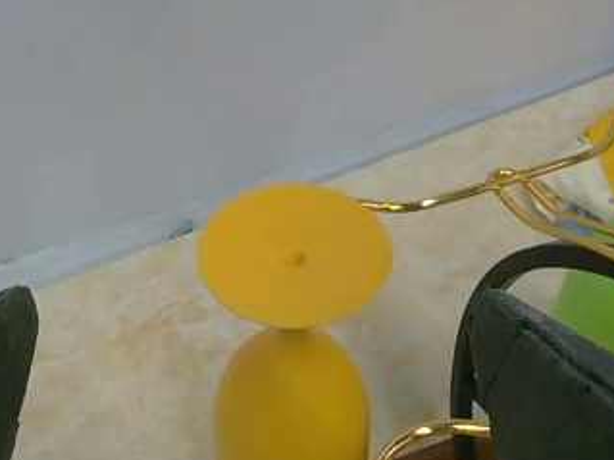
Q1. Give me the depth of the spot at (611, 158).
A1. Approx. 26.5 inches

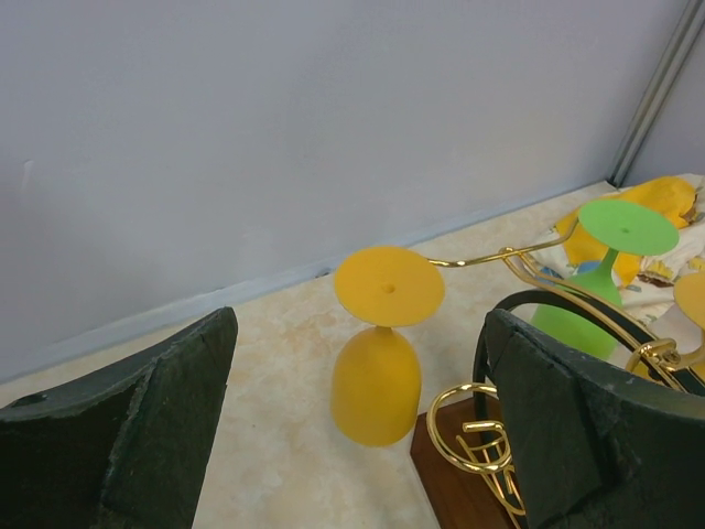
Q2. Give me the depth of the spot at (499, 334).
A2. Approx. 5.3 inches

